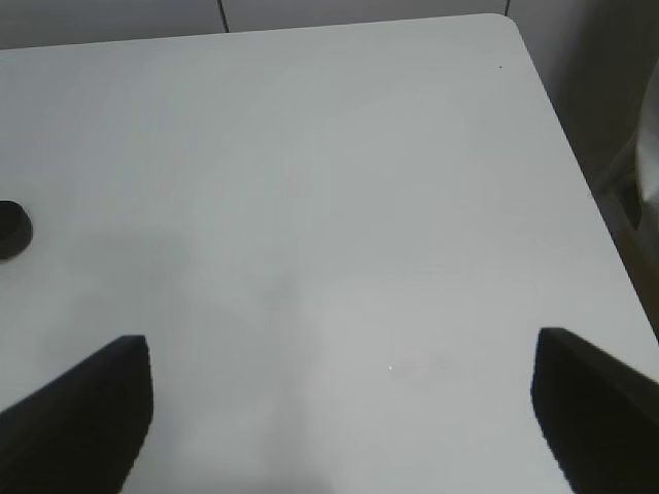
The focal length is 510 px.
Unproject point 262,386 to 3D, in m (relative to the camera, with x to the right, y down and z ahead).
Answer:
(-0.051, 0.119, 0.390)

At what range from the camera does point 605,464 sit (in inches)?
3.65

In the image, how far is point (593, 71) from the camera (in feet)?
2.70

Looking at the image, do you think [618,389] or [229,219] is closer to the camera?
[618,389]

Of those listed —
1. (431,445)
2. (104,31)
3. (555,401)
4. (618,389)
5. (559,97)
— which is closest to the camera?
(618,389)

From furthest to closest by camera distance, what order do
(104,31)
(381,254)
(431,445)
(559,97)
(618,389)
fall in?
(559,97), (104,31), (381,254), (431,445), (618,389)

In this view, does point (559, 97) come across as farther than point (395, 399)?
Yes

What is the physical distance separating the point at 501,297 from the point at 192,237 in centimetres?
27.4

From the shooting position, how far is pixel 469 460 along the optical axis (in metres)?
0.36

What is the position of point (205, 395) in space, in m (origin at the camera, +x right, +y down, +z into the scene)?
(-0.093, 0.125, 0.387)

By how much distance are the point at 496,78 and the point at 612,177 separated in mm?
401

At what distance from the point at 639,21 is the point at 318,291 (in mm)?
651

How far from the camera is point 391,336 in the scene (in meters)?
0.41

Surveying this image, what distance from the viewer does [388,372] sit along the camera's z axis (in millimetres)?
393

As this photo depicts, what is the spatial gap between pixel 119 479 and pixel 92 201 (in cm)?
43.7

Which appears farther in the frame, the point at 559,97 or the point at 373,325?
the point at 559,97

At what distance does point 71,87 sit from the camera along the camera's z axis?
584 mm

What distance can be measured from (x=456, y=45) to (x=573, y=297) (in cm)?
33.4

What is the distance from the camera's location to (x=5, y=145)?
0.54 metres

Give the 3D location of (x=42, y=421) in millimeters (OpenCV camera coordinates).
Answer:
(-45, 30, 82)

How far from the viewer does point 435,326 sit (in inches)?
16.23

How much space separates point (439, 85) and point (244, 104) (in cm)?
21.5

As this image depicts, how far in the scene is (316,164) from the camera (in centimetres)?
51.2
